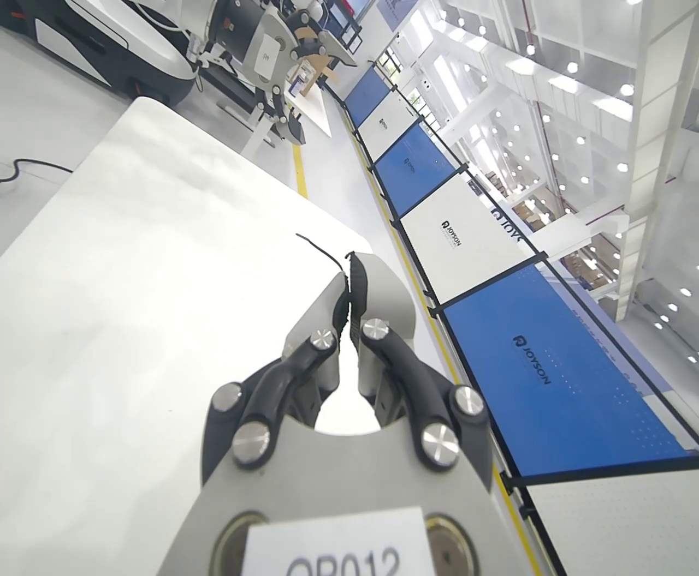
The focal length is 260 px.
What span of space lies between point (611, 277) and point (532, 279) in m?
4.911

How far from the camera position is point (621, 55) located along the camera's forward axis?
3.284m

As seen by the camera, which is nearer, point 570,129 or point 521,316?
point 521,316

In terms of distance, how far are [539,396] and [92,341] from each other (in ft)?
8.092

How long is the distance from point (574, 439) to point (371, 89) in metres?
5.802

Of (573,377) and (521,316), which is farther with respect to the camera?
(521,316)

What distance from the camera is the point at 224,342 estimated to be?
0.920 ft

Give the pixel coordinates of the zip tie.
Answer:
(319, 249)

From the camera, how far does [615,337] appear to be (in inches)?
67.44

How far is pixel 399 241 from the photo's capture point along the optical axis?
10.212 ft

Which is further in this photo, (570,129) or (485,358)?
(570,129)

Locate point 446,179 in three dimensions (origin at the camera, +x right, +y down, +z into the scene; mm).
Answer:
(1166, -1212, 3060)

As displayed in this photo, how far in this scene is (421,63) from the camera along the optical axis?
16.979 feet

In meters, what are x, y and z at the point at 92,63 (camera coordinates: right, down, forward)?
(-1.227, -0.999, 1.117)

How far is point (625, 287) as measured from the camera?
5.213 meters

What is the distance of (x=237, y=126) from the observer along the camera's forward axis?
1.859m

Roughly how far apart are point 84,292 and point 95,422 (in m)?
0.111

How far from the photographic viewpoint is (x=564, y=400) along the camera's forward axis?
174.7 centimetres
